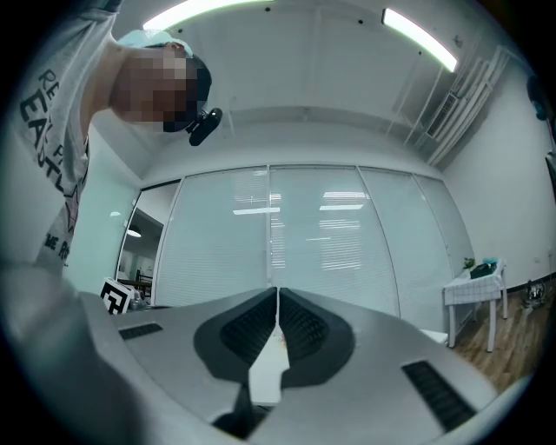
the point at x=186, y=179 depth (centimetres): 142
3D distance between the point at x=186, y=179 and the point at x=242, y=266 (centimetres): 134
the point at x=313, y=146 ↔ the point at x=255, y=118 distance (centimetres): 123
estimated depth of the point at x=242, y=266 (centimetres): 98
